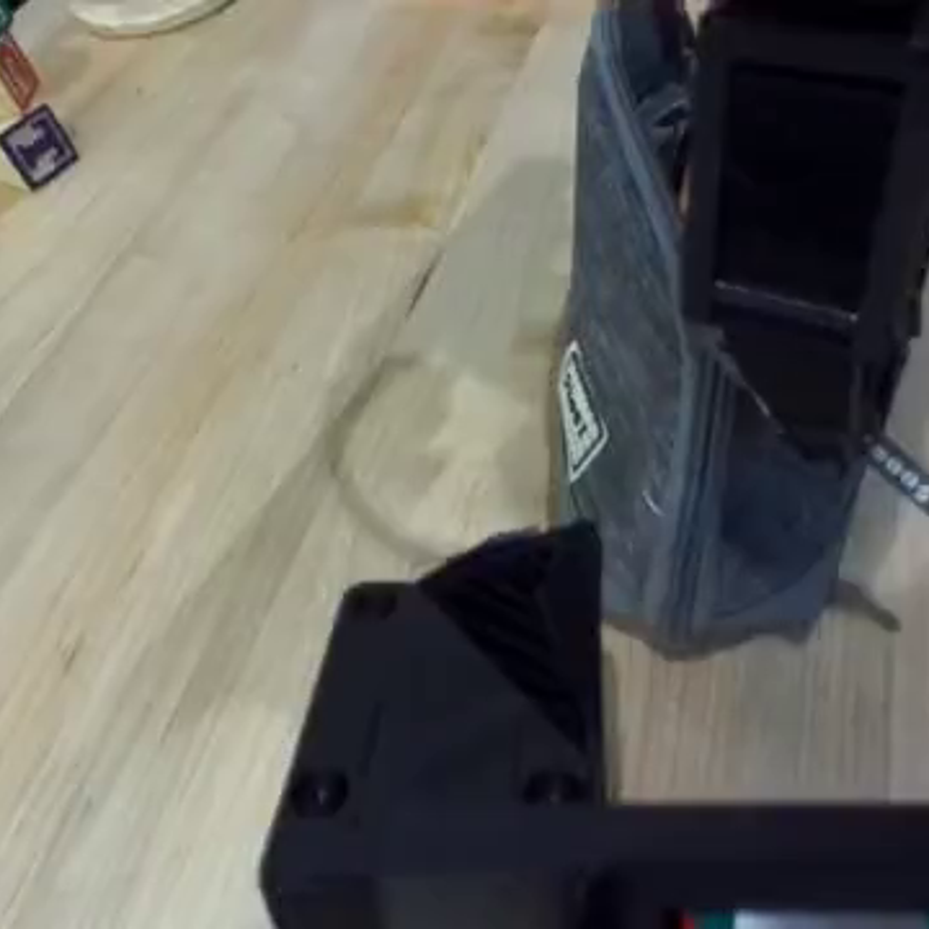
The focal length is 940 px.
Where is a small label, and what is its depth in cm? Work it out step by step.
Location: (579, 421)
Opposite edges: (574, 341), (588, 462)
Apparent size = sqrt((588 - 574)^2 + (462 - 341)^2) = 122 px
True size: about 3.4 cm
Distance from the camera = focal length * true size / apparent size = 940 * 3.4 / 122 = 26.2 cm
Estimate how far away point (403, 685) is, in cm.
16.2
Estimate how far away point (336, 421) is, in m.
0.33
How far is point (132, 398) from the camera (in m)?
0.34
